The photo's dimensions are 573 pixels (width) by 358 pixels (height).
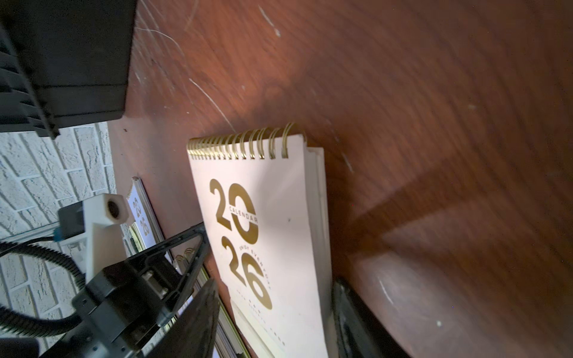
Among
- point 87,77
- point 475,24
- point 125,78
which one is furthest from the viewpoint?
point 125,78

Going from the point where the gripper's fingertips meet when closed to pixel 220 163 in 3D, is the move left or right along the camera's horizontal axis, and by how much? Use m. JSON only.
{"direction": "left", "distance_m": 0.038}

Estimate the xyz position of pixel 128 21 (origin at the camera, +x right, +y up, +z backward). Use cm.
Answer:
(-15.9, 15.4, -21.4)

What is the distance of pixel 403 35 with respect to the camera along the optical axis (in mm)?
66

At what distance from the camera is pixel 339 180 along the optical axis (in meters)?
0.098

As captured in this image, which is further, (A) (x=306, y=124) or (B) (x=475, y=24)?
(A) (x=306, y=124)

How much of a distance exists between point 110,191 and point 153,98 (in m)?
0.751

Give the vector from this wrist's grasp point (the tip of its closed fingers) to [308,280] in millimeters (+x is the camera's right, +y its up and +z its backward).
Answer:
(15, 3, -3)

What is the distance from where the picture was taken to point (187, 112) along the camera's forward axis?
18.6 cm

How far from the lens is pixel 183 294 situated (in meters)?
0.197

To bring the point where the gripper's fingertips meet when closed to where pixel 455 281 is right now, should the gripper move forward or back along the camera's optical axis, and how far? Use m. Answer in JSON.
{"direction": "back", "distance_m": 0.019}

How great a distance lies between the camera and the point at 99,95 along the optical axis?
0.283 metres

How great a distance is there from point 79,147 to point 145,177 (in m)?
0.381

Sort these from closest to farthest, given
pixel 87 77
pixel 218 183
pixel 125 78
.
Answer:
pixel 218 183
pixel 87 77
pixel 125 78

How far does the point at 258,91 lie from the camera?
118mm

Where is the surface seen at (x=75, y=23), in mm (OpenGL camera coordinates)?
(-191, 135, -189)

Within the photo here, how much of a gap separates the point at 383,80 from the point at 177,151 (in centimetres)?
21.9

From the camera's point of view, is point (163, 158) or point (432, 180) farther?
point (163, 158)

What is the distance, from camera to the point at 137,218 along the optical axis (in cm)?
46.5

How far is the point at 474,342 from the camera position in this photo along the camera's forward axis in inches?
3.04

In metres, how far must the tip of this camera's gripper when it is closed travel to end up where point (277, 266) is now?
0.023

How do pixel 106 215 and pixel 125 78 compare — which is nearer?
pixel 106 215

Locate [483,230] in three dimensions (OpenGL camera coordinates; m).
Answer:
(0.068, -0.017, -0.066)

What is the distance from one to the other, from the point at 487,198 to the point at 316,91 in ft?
0.236

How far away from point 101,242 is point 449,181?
0.272m

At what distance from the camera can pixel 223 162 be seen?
0.424ft

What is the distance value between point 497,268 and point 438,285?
2.0 cm
